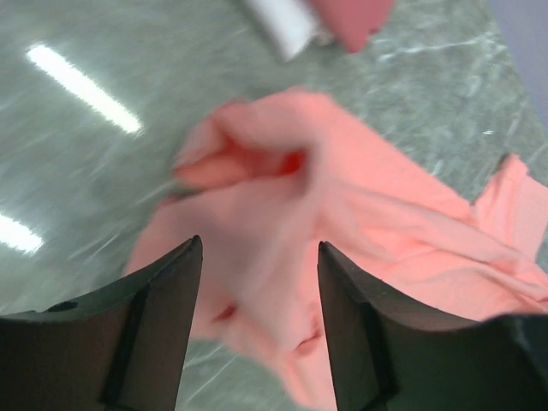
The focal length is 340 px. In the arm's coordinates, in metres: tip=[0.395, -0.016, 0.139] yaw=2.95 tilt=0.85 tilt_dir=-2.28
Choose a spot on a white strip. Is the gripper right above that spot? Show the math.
White strip: pixel (50, 62)
Going straight down, the gripper lands at: (210, 219)
Gap right in the picture ≈ -0.082 m
Gap up in the picture ≈ 0.096 m
Picture right, in the arm's axes = (cos(yaw), sin(yaw)) = (cos(2.95), sin(2.95)) = (-0.982, 0.190)
Picture up, in the arm's axes = (-sin(yaw), cos(yaw)) = (-0.190, -0.982)
Move = gap right × picture right + gap up × picture up = -0.082 × (-0.982, 0.190) + 0.096 × (-0.190, -0.982) = (0.062, -0.110) m
Target = tip + move = (0.395, -0.016) + (0.062, -0.110) = (0.457, -0.126) m
Length of the move = √(0.062² + (-0.110)²) = 0.126 m
Lined up (within 0.02 m)? 0.126 ≥ 0.02, so no
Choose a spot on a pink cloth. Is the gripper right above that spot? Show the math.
Pink cloth: pixel (297, 175)
Going straight down, the gripper lands at: (210, 219)
Gap right in the picture ≈ 0.044 m
Gap up in the picture ≈ 0.028 m
Picture right, in the arm's axes = (cos(yaw), sin(yaw)) = (cos(2.95), sin(2.95)) = (-0.982, 0.190)
Picture up, in the arm's axes = (-sin(yaw), cos(yaw)) = (-0.190, -0.982)
Move = gap right × picture right + gap up × picture up = 0.044 × (-0.982, 0.190) + 0.028 × (-0.190, -0.982) = (-0.049, -0.019) m
Target = tip + move = (0.395, -0.016) + (-0.049, -0.019) = (0.346, -0.035) m
Length of the move = √((-0.049)² + (-0.019)²) = 0.053 m
Lined up (within 0.02 m)? 0.053 ≥ 0.02, so no
